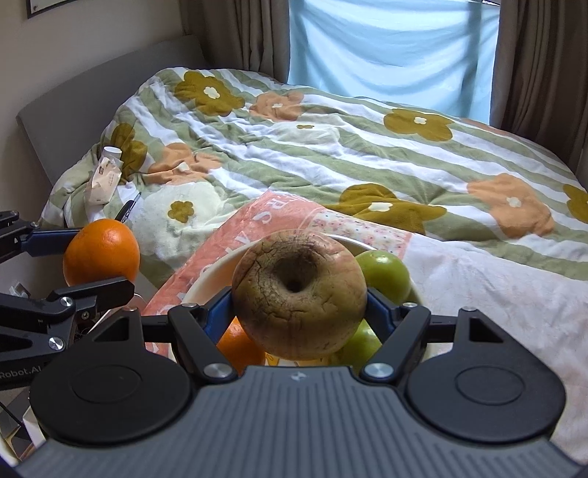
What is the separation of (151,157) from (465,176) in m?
0.96

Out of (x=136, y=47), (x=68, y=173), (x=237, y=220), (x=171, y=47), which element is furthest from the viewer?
(x=171, y=47)

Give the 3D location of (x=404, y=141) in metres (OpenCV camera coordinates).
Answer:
(0.343, -0.276, 0.803)

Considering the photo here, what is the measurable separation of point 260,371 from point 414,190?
670 millimetres

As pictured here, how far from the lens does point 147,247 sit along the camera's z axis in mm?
563

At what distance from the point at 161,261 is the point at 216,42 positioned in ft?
4.30

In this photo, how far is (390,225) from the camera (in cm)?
54.5

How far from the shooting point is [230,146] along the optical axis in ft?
2.89

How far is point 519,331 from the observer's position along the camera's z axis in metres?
0.18

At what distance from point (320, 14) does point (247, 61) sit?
0.47 meters

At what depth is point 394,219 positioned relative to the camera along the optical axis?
54.6cm

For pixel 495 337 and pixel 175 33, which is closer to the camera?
pixel 495 337

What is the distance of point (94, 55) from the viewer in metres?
0.78

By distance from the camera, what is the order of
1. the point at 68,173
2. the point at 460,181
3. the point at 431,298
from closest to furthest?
1. the point at 431,298
2. the point at 460,181
3. the point at 68,173

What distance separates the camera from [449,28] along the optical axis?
2.957 feet

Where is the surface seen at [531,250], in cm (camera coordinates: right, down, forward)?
(55.2, 5.5, 46.8)

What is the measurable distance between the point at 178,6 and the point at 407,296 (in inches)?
70.03

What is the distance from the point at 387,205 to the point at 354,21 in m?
1.12

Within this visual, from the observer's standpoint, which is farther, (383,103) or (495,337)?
(383,103)

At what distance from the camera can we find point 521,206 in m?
0.55

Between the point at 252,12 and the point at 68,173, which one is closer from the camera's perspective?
the point at 68,173

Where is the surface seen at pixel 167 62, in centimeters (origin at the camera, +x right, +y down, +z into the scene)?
(-66.1, -83.5, 109.3)

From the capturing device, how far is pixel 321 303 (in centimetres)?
10.6
